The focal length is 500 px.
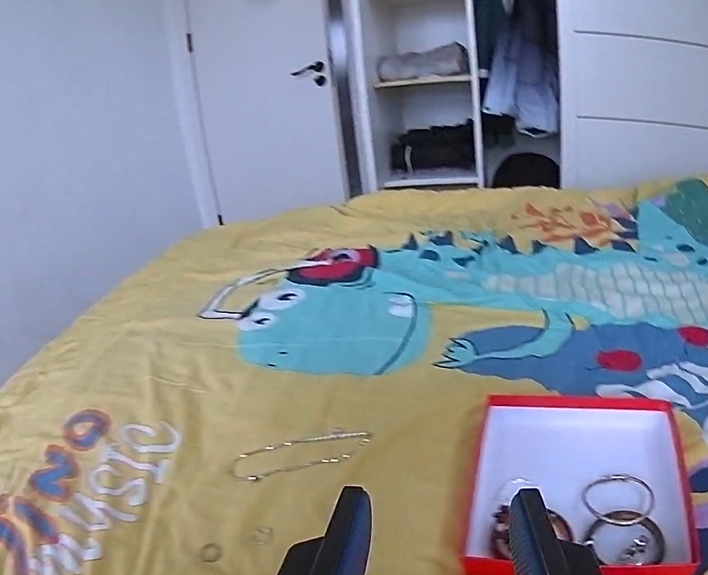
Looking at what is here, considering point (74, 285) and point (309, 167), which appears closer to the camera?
point (74, 285)

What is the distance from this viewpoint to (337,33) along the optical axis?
2004 millimetres

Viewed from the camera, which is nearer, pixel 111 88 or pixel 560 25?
pixel 560 25

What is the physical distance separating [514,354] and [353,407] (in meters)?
0.228

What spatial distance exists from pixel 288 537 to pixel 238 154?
229.2 centimetres

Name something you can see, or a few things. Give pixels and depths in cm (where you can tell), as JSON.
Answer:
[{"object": "open wardrobe", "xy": [453, 26], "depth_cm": 192.3}, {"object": "white door", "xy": [259, 66], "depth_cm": 219.2}, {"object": "chain", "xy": [300, 450]}]

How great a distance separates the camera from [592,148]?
4.921 ft

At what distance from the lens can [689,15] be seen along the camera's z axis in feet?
3.925

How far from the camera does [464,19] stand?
6.203ft

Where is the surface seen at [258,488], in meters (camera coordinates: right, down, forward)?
(-0.112, 0.215, 0.513)

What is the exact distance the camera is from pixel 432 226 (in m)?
1.144

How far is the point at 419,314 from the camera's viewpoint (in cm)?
79.2

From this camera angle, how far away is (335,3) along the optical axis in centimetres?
196.8

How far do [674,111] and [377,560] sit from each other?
164.9 centimetres

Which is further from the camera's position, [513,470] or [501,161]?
[501,161]

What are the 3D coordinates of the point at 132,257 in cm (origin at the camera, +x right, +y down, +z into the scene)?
(-106.5, -17.6, 222.8)

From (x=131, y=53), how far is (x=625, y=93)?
2.166 m

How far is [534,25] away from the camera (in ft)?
4.744
